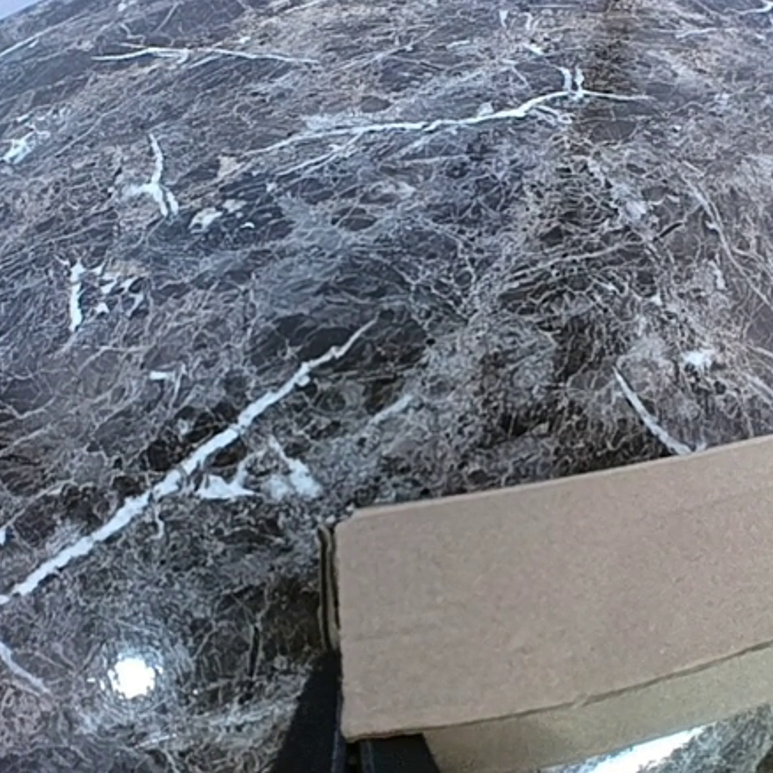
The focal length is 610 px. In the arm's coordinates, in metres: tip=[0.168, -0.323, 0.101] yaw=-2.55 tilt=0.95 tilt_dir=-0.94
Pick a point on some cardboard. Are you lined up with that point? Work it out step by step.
Cardboard: pixel (576, 618)
Spot straight below the gripper: (370, 672)
Error right in the picture ≈ 0.033 m
Error up in the picture ≈ 0.006 m
Picture right, in the arm's axes = (cos(yaw), sin(yaw)) = (cos(-2.55), sin(-2.55)) = (-0.830, -0.558)
Picture up, in the arm's axes = (-sin(yaw), cos(yaw)) = (0.558, -0.830)
Move = error right * picture right + error up * picture up = 0.033 * (-0.830, -0.558) + 0.006 * (0.558, -0.830) = (-0.024, -0.023) m
New position = tip + move = (0.168, -0.323) + (-0.024, -0.023) = (0.144, -0.346) m
Length of the move = sqrt((-0.024)^2 + (-0.023)^2) = 0.033 m
Lined up (within 0.02 m)? 0.033 >= 0.02, so no
